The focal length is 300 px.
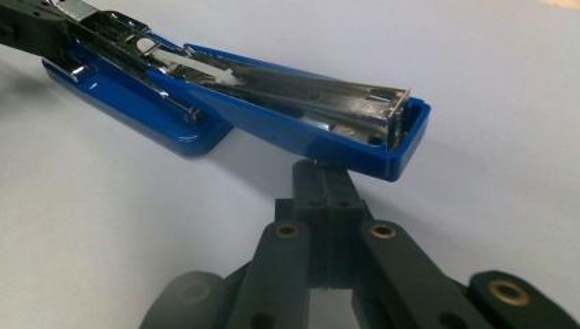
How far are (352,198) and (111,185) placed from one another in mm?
112

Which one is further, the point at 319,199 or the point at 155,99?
the point at 155,99

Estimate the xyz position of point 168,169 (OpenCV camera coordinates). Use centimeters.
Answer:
(-5.6, 0.3, 13.8)

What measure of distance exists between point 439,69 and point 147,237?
172 millimetres

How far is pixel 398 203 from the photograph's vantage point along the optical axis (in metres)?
0.123

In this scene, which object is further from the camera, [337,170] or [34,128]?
[34,128]

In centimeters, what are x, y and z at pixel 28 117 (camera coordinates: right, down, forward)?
(-14.4, -2.6, 16.2)

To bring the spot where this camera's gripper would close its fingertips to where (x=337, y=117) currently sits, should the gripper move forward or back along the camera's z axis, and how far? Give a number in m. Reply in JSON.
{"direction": "back", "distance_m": 0.030}

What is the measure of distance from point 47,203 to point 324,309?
0.418ft

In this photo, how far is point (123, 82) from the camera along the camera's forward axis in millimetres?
153

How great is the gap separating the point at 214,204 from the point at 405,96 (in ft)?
0.284

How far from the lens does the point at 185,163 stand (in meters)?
0.139

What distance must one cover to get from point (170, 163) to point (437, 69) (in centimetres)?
15.2

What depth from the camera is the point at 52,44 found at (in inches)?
6.11

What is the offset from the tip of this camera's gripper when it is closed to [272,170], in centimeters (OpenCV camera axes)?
(-1.6, -0.4, 2.2)

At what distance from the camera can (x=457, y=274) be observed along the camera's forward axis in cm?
10.6

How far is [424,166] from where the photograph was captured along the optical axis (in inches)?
5.19

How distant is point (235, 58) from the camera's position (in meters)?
0.110

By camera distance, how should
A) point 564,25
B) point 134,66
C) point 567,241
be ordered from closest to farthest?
point 567,241, point 134,66, point 564,25

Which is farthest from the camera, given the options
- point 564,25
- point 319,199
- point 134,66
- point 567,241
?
point 564,25

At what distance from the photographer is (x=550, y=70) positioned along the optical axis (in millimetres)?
162

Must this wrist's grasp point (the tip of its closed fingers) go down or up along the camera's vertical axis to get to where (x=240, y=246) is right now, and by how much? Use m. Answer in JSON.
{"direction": "down", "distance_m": 0.025}

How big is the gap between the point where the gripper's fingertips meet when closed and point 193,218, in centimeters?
5.2

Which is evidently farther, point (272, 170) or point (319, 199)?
point (272, 170)

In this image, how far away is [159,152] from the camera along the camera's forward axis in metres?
0.143

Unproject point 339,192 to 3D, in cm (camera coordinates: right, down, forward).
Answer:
(1.4, 0.8, 8.0)

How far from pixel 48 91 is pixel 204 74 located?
12.1 cm
